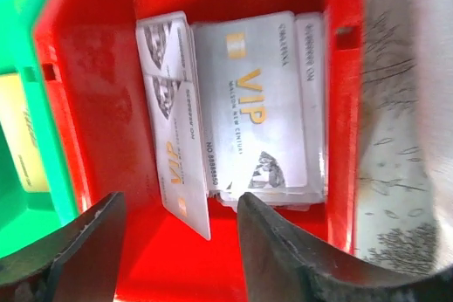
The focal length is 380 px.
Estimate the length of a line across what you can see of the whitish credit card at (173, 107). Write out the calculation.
Physical size: about 11.5 cm
Endpoints: (160, 16), (190, 226)
Size in pixels = sqrt((190 - 160)^2 + (226 - 16)^2) = 212 px
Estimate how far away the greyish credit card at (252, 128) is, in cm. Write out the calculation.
Physical size: about 8.6 cm
Endpoints: (243, 19), (258, 189)
Size in pixels = sqrt((258 - 243)^2 + (189 - 19)^2) = 171 px
Depth = focal length * physical size / size in pixels = 380 * 8.6 / 171 = 19.1 cm
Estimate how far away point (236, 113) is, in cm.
19.0
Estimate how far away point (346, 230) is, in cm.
13.8
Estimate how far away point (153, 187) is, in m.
0.228
